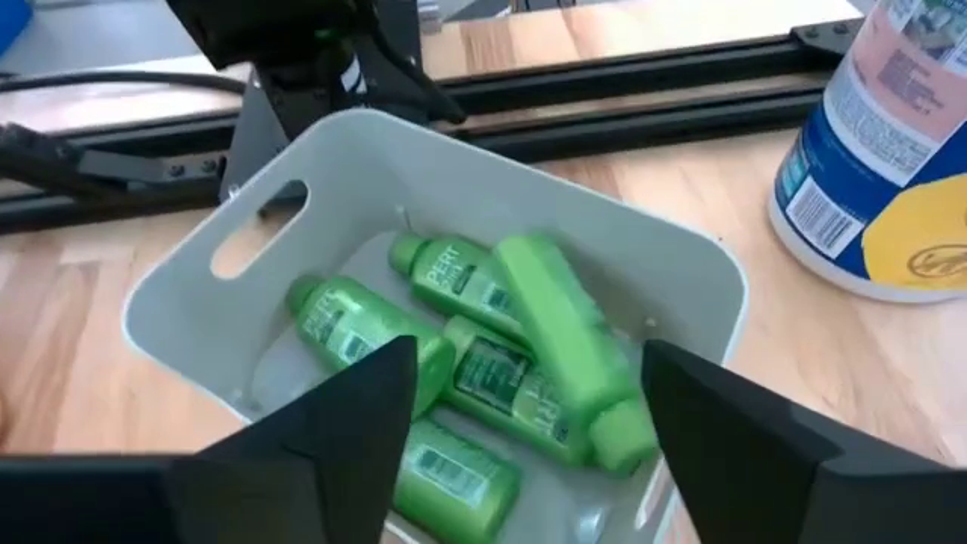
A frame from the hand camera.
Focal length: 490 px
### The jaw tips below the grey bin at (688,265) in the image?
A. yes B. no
A

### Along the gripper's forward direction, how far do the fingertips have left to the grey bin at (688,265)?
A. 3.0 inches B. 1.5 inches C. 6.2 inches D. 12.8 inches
A

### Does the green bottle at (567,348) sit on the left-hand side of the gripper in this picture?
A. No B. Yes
A

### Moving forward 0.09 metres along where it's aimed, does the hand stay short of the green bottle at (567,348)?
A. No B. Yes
A

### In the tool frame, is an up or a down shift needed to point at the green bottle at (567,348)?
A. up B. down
B

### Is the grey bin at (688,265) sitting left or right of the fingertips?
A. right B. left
A

